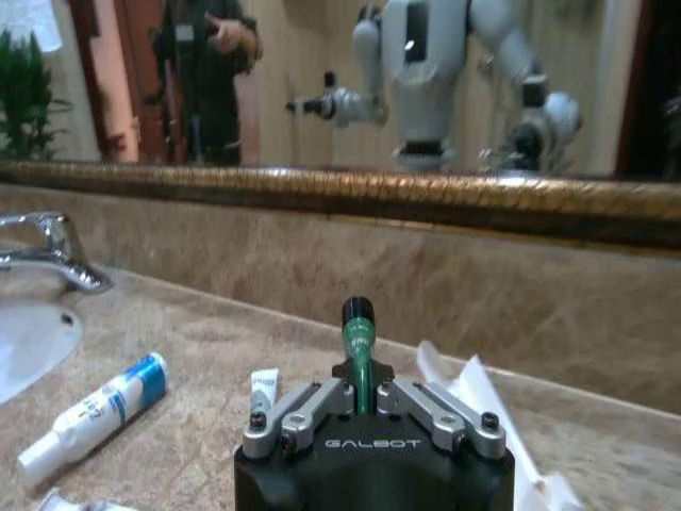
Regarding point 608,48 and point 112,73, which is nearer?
point 608,48

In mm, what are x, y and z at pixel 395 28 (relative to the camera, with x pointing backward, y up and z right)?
(-1158, 594, 177)

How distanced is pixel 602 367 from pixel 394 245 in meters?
0.250

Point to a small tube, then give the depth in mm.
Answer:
(264, 384), 403 mm

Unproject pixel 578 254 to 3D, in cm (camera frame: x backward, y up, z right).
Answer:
(-35.7, 0.7, 24.5)

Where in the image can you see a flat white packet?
(480, 407)

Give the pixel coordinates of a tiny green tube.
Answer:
[358, 339]

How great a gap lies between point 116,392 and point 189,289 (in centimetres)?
29.8

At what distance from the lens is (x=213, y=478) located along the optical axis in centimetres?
32.6

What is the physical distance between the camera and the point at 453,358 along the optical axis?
446 millimetres

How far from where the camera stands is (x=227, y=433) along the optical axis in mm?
370

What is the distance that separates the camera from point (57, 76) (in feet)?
4.567

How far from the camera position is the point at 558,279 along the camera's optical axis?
0.371m

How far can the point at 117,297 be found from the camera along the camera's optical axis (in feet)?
2.144

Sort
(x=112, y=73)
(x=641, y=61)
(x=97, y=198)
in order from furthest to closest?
(x=112, y=73), (x=641, y=61), (x=97, y=198)

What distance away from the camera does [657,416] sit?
35.3cm

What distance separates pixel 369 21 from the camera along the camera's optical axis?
4.060 ft

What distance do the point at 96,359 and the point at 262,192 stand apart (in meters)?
0.298

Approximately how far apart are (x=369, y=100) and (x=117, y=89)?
6.316 feet
